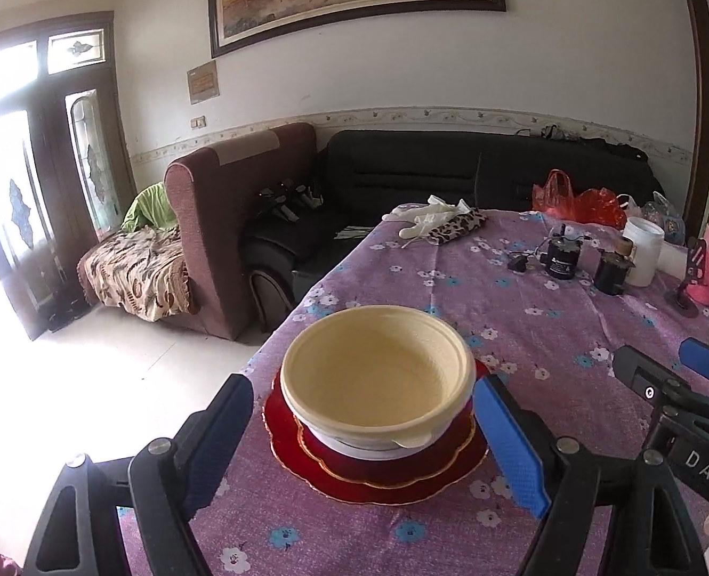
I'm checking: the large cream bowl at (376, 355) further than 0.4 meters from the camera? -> no
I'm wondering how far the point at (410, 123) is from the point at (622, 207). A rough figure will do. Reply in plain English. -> Roughly 1.2 meters in a straight line.
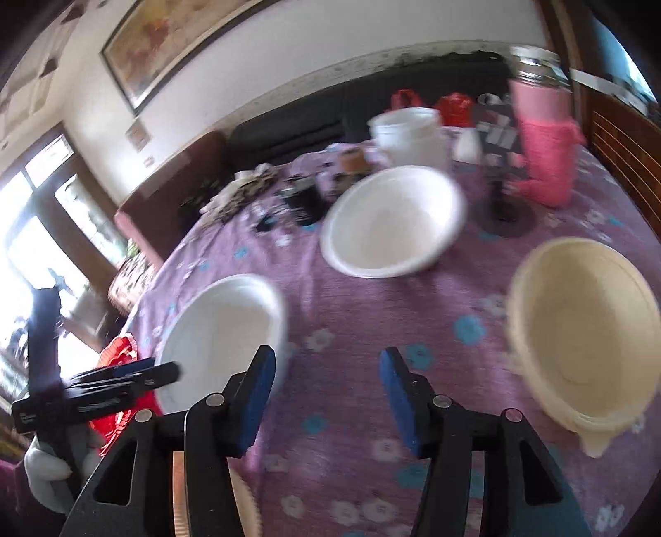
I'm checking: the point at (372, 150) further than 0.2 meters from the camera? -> yes
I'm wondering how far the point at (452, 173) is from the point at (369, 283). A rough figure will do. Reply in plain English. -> Roughly 0.2 meters in a straight line.
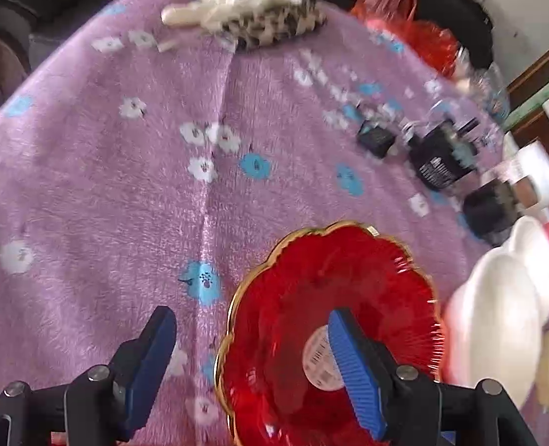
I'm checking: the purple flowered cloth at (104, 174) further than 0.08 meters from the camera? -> yes
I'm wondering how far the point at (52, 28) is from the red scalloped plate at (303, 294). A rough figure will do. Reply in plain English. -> Roughly 1.0 meters in a straight line.
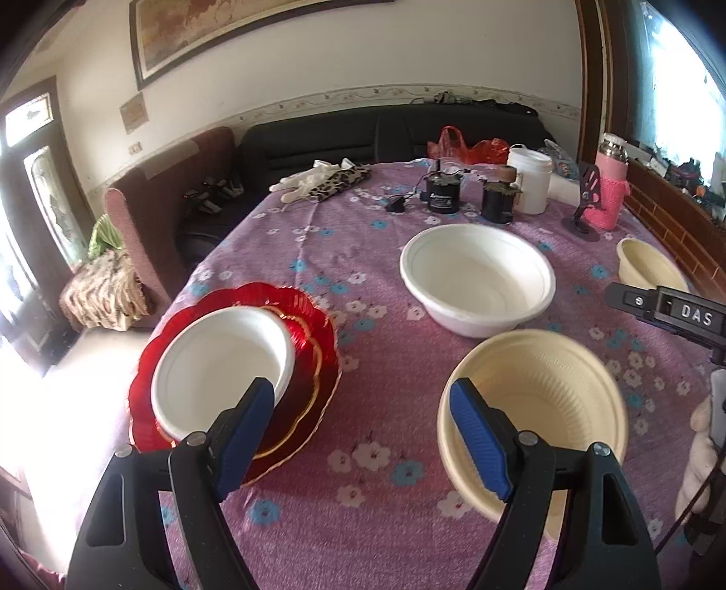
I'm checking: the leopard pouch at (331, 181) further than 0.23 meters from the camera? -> yes
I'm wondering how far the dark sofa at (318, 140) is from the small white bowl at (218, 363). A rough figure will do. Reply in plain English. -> Roughly 1.5 meters in a straight line.
